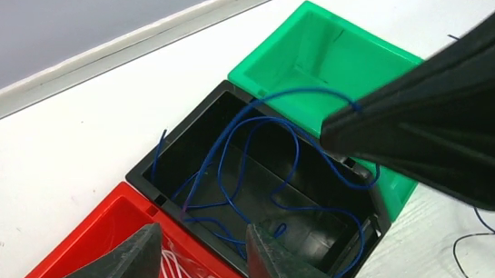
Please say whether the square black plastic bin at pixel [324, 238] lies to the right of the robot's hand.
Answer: yes
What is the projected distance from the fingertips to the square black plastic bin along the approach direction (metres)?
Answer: 0.086 m
